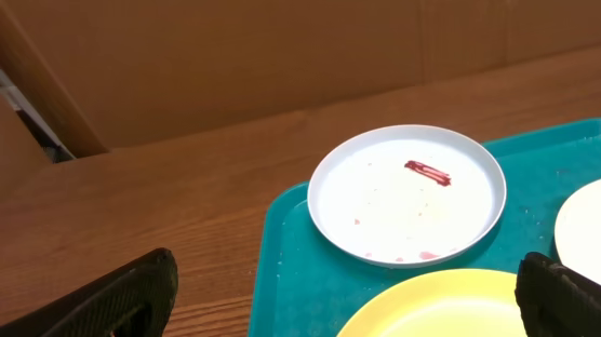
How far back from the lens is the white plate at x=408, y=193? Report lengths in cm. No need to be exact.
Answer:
about 35 cm
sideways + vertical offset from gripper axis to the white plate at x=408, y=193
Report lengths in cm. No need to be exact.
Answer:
right by 6 cm / down by 13 cm
